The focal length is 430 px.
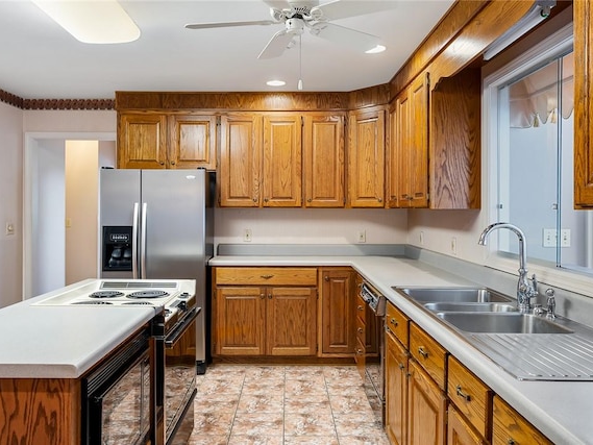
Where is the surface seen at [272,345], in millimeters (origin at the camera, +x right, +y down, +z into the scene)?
(-204, 1049, 3711)

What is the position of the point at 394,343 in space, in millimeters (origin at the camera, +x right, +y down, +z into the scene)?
(503, 620, 2231)

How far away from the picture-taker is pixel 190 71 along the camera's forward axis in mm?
3361

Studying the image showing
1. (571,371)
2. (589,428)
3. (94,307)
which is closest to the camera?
(589,428)

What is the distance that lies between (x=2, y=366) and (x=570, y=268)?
81.3 inches

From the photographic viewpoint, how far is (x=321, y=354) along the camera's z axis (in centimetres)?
372

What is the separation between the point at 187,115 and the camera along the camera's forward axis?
3948 mm

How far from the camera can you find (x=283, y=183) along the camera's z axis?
395 cm

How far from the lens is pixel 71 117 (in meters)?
4.34

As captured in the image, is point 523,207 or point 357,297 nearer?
point 523,207

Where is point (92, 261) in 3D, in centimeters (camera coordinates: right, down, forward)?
(-286, 54, 609)

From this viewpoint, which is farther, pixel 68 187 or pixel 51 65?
pixel 68 187

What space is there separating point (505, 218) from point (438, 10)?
1.20 m

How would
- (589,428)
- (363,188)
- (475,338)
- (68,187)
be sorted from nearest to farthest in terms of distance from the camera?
(589,428), (475,338), (363,188), (68,187)

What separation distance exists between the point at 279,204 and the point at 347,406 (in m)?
1.81

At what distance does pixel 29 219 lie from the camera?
4.30 meters

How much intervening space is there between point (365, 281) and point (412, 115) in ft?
4.01

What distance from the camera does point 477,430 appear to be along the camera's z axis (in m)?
1.26

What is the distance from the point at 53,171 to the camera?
4864 millimetres

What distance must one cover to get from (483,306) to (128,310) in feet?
5.23

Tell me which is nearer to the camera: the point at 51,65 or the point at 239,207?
the point at 51,65

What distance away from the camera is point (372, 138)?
3.84 metres

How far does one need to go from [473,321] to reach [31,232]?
165 inches
